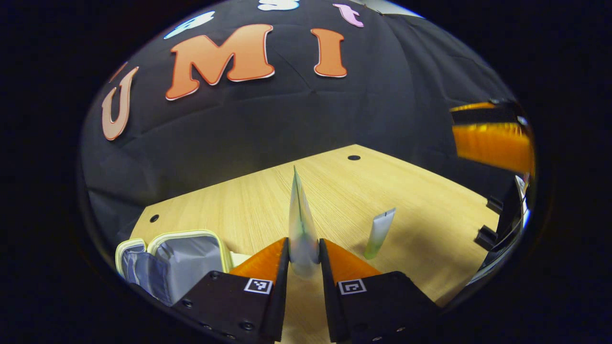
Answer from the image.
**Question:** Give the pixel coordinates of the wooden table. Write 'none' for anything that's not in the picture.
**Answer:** (420, 191)

